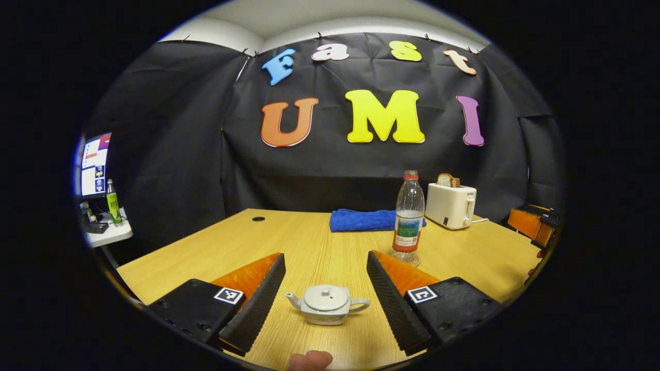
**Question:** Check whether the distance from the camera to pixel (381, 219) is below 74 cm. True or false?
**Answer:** True.

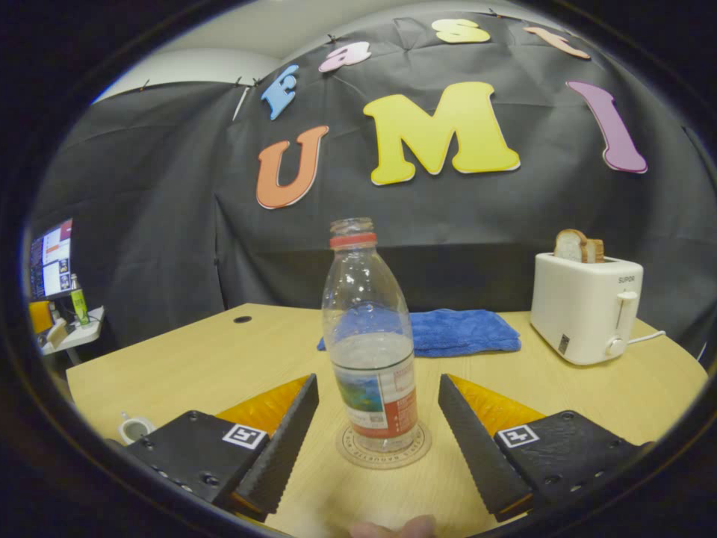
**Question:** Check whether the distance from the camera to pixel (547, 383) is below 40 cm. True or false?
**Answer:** True.

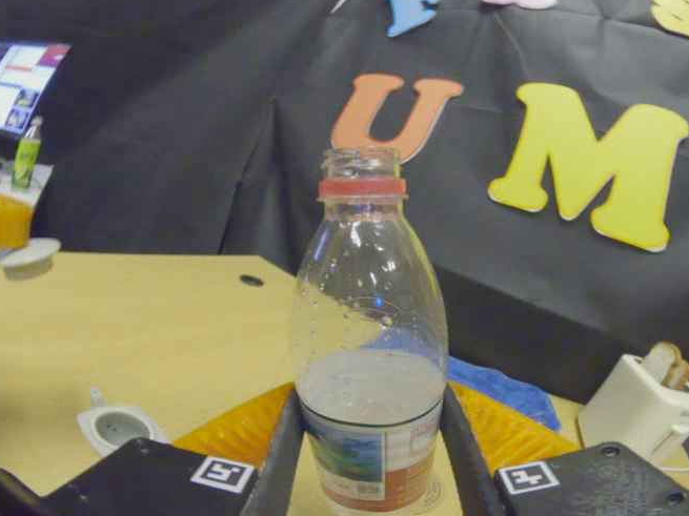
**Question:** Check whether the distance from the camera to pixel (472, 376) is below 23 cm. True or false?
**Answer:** False.

